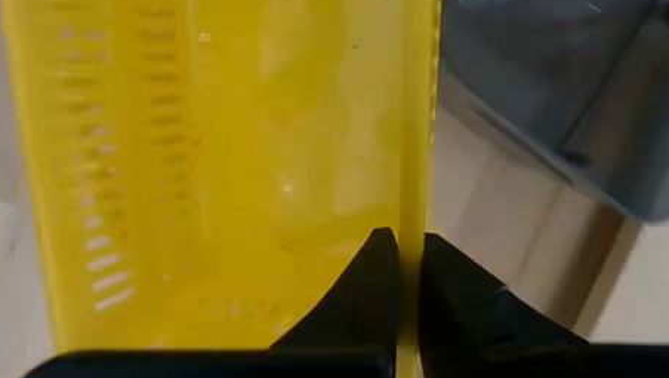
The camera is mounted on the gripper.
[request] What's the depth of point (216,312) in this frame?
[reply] I'd estimate 17.4 cm.
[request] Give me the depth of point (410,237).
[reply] Somewhere near 9.2 cm.
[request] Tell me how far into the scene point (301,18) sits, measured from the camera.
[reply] About 16.7 cm.
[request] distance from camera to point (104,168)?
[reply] It's 15.1 cm away.
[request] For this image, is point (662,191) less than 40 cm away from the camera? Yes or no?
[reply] Yes
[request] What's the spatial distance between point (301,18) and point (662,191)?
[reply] About 16.9 cm.
